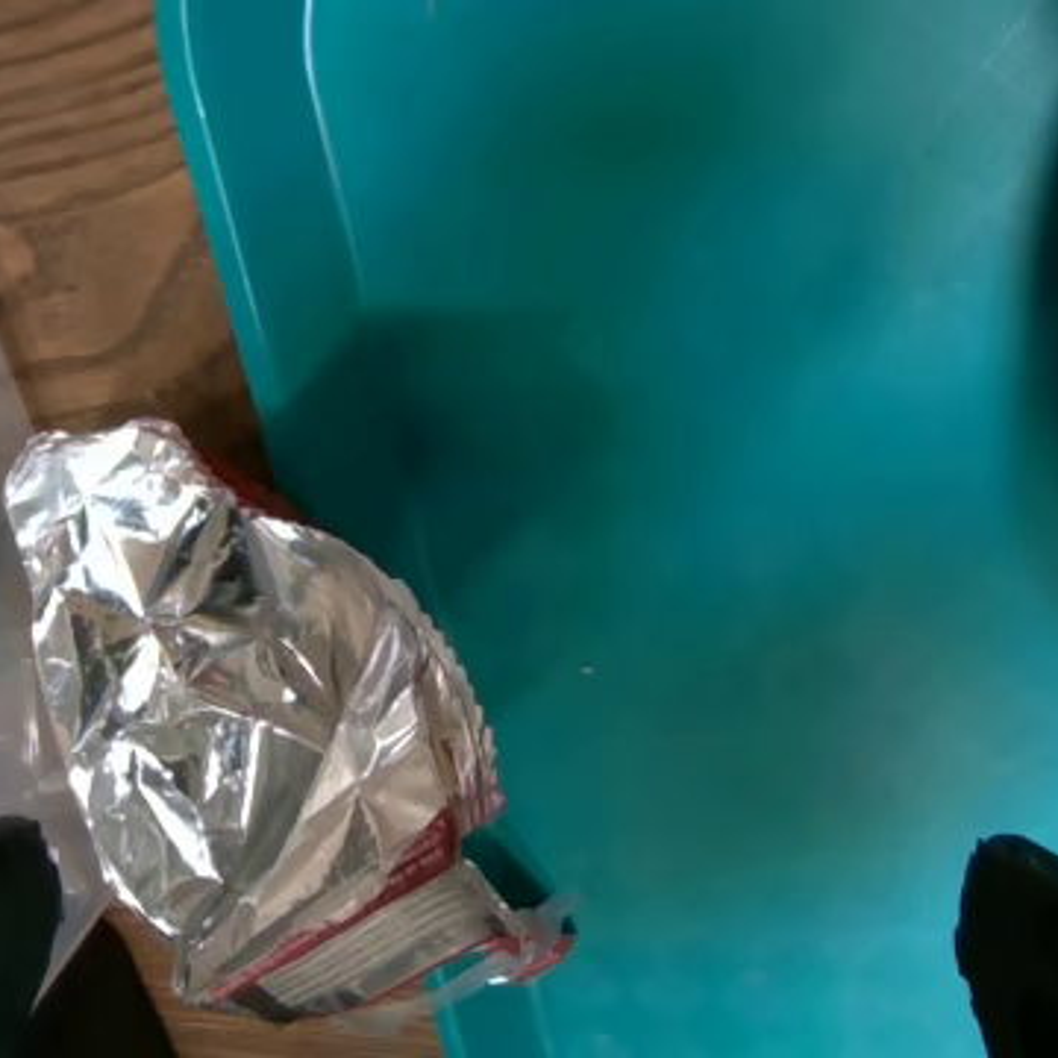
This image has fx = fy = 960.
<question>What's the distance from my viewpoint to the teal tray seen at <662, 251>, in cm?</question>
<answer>13.9</answer>
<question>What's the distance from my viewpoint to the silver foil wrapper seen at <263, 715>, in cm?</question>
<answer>13.0</answer>
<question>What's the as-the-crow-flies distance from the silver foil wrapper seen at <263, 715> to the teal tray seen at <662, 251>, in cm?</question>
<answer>8.7</answer>
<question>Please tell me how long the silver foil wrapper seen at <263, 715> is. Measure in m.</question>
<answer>0.080</answer>
